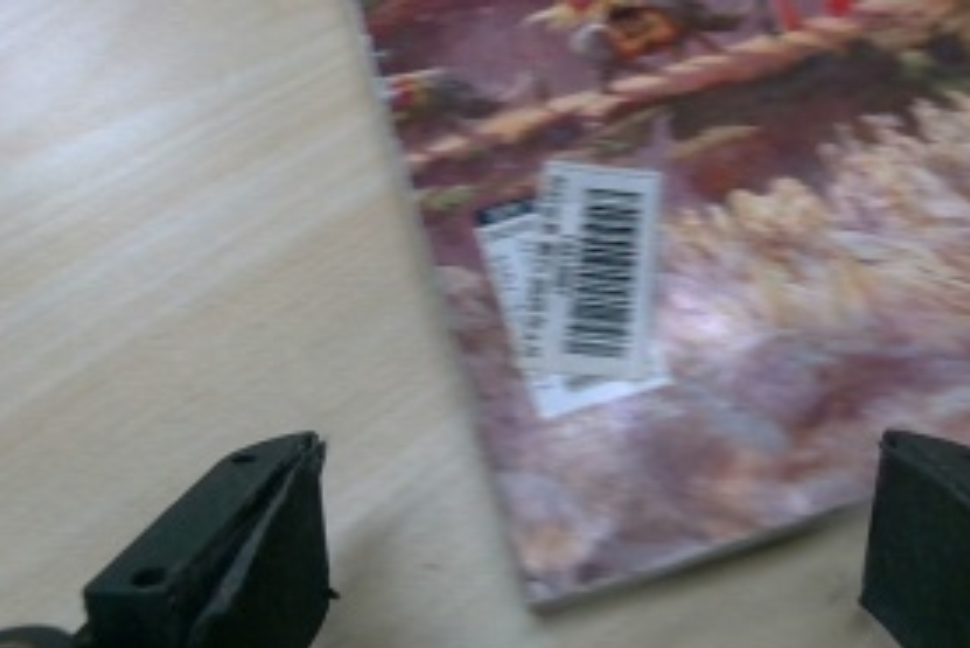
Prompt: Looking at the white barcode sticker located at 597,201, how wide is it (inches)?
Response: About 0.8 inches

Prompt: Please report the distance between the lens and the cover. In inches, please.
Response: About 4.9 inches

